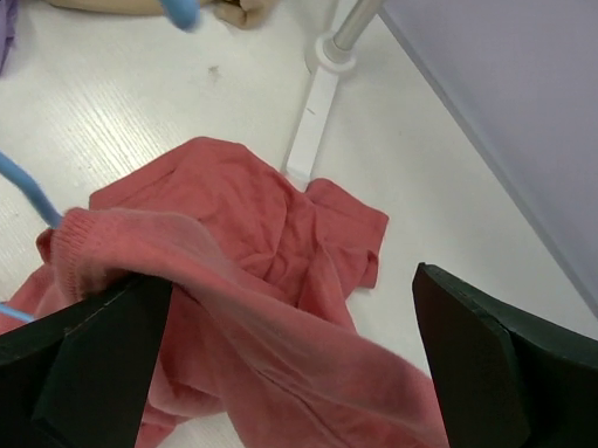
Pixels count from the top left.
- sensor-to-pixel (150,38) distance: 484 millimetres
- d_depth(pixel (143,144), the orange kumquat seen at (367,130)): No orange kumquat visible
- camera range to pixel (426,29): 619 millimetres
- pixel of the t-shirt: (270,317)
